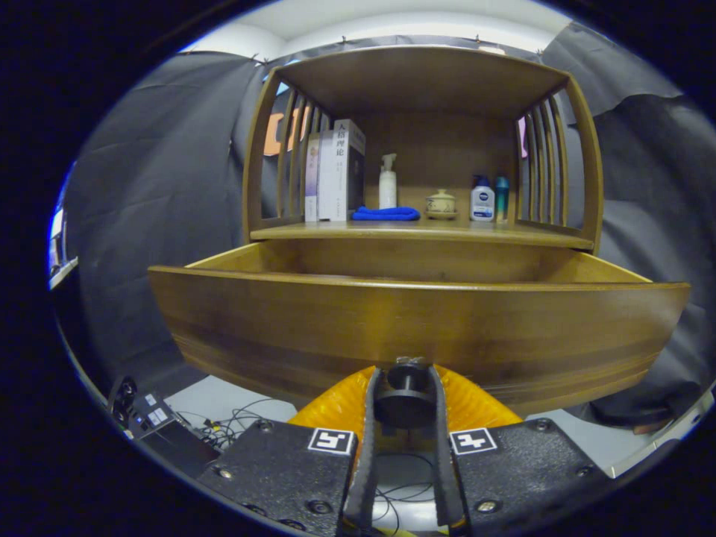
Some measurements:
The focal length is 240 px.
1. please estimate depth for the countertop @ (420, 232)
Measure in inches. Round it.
11
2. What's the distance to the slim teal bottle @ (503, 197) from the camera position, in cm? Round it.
52
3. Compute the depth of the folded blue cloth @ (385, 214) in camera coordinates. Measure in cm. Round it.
50
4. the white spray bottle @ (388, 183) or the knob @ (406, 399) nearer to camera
knob
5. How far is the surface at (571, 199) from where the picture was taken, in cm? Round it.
62
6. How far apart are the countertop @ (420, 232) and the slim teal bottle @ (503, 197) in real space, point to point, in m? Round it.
0.41
